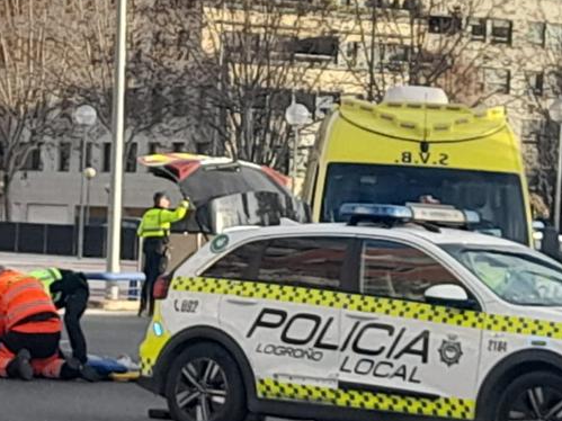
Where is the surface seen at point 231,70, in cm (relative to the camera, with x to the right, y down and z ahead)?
(-156, -441, 7569)

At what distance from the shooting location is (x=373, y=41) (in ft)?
238

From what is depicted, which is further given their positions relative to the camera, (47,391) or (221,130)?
(221,130)

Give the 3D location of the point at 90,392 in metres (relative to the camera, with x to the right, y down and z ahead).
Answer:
(-1.63, 1.56, 20.62)

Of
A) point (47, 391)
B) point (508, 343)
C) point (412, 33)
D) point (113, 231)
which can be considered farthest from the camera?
point (412, 33)

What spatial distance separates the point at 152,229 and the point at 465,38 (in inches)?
1744

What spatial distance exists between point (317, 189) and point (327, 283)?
25.0 feet

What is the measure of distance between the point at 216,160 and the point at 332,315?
1402 centimetres

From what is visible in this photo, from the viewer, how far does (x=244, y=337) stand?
16.6 meters

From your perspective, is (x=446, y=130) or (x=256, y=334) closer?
(x=256, y=334)

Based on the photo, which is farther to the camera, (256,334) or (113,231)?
(113,231)

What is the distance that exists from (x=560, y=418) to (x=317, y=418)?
1.94 m

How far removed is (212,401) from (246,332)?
0.53 m

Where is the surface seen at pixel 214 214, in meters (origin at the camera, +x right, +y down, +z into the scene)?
(-0.73, 0.04, 26.46)

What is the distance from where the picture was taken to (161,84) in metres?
78.4

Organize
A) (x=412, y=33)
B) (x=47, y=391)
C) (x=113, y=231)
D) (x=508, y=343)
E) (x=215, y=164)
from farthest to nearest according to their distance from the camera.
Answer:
(x=412, y=33) → (x=113, y=231) → (x=215, y=164) → (x=47, y=391) → (x=508, y=343)

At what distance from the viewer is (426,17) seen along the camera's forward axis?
76793 millimetres

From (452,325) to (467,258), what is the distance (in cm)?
62

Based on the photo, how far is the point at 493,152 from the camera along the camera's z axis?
23.8 metres

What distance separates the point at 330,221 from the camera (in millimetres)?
24077

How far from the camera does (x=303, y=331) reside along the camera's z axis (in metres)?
16.3

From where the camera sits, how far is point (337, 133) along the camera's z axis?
2409cm

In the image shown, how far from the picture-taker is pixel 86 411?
728 inches
